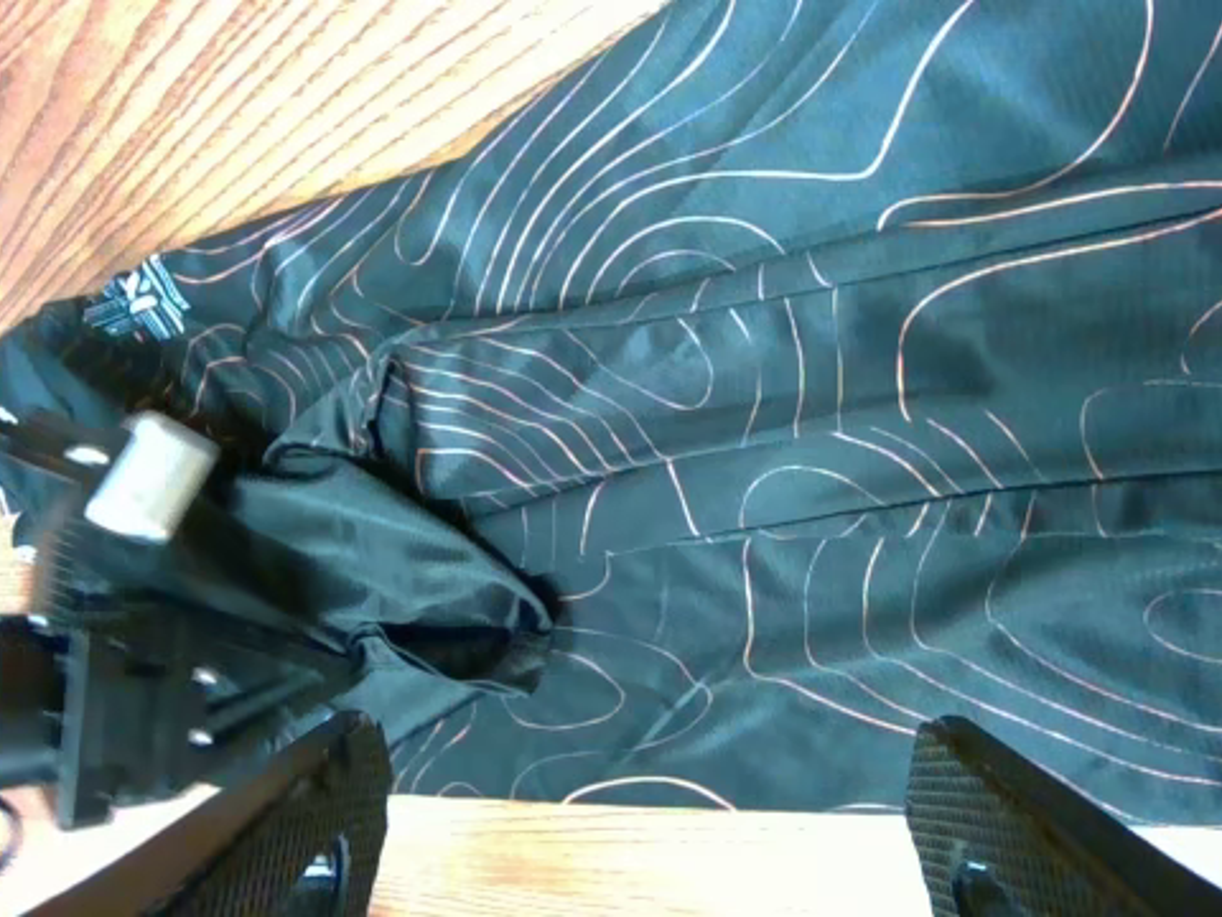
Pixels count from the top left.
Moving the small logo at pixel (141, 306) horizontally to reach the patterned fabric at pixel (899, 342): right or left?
right
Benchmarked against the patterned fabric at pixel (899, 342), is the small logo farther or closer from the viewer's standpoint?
farther
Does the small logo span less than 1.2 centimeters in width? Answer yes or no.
no
